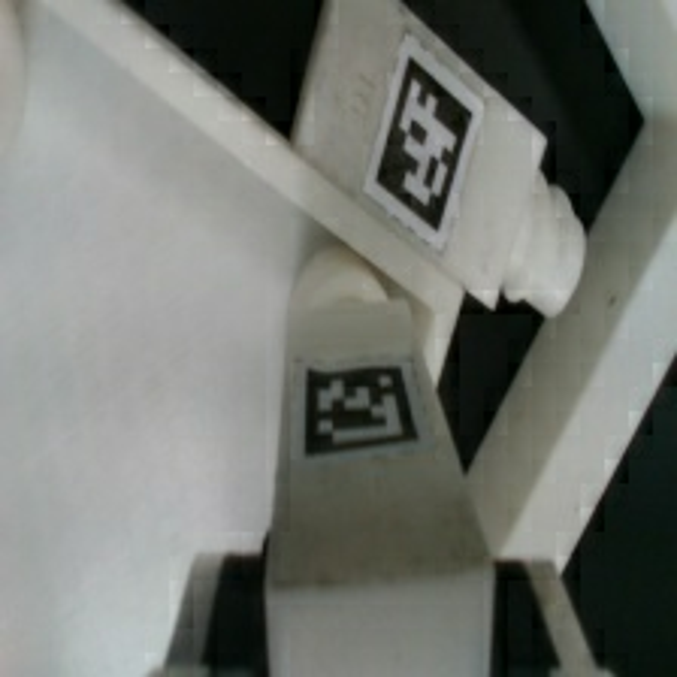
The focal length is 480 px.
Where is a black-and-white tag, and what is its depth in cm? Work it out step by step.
Location: (430, 122)
Opposite edges: (381, 132), (469, 155)
Apparent size = √((469 − 381)² + (155 − 132)²) = 91 px
Physical size ≈ 2.5 cm
Distance from the camera = focal length × physical size / apparent size = 480 × 2.5 / 91 = 13.2 cm
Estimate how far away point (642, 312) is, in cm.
14.8
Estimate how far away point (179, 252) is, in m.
0.146
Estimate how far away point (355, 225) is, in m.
0.134
